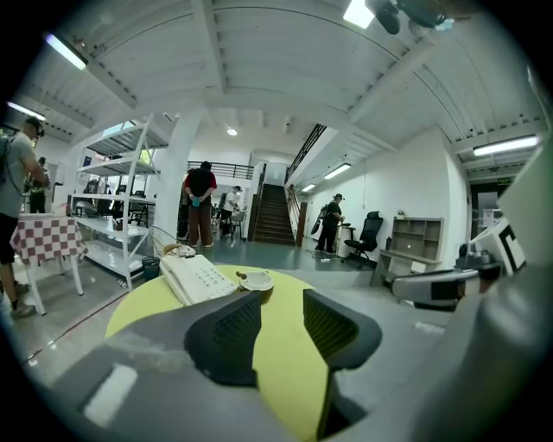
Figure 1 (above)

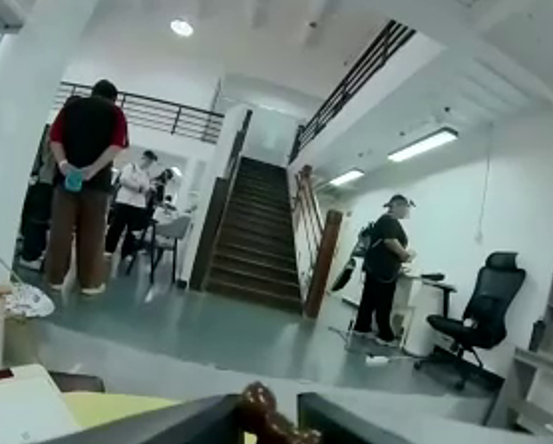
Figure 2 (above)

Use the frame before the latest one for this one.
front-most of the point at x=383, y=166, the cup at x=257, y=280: the cup at x=257, y=280
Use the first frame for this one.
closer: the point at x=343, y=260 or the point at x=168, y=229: the point at x=168, y=229
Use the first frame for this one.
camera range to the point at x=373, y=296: 1.46 m
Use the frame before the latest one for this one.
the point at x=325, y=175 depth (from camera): 3.36 m
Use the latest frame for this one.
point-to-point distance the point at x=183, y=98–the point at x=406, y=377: 6.14 m
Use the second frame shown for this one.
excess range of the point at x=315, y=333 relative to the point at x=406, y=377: 0.61 m
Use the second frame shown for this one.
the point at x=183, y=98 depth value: 5.89 m
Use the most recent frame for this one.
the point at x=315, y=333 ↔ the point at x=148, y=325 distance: 1.40 m
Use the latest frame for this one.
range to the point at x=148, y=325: 1.67 m
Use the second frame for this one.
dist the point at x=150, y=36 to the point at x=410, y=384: 7.51 m
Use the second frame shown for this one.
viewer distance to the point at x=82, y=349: 1.26 m
